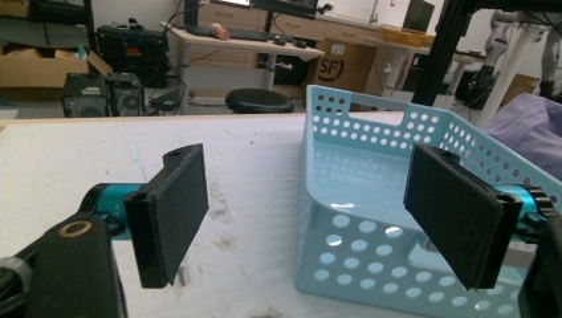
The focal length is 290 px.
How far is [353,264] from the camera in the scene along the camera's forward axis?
177 mm

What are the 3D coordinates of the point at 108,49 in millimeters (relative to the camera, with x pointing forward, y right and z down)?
(2344, -1421, -896)

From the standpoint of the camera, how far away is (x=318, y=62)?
2.599 metres

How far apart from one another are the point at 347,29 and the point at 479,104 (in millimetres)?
1368

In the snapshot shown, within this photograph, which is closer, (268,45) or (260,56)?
(268,45)

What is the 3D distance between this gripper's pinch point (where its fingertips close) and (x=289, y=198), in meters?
0.188

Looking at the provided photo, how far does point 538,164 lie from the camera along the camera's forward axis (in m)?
0.355

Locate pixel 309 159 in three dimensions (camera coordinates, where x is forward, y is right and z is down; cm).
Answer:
(19.6, 1.9, 0.1)

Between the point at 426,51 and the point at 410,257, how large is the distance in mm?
2389

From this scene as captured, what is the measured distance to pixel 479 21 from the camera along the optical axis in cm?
259.9

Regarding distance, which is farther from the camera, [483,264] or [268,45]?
[268,45]

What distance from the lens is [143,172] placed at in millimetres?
296

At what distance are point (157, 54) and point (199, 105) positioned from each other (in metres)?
0.610

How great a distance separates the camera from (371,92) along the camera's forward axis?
2.747 m

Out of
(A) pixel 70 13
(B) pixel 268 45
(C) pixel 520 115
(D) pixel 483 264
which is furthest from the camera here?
(A) pixel 70 13

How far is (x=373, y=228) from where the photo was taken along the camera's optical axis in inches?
6.28

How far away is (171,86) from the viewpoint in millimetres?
2733

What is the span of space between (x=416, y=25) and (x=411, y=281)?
131.47 inches

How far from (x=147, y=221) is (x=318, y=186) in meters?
0.270

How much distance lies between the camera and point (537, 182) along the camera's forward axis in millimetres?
250

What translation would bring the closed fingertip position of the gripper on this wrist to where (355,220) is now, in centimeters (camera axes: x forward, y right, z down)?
(4.5, 3.2, 2.7)

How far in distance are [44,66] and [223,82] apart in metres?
1.189

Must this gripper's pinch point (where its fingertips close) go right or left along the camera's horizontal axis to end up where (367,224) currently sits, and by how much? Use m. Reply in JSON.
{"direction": "right", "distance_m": 0.038}

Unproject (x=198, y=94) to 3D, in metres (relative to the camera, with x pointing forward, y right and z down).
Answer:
(2.519, -0.726, -0.561)

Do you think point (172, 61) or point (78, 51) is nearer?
point (78, 51)

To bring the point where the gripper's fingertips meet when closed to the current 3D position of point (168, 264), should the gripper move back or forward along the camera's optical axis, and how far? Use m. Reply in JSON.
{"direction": "back", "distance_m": 0.040}

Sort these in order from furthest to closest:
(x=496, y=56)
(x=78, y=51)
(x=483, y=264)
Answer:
1. (x=78, y=51)
2. (x=496, y=56)
3. (x=483, y=264)
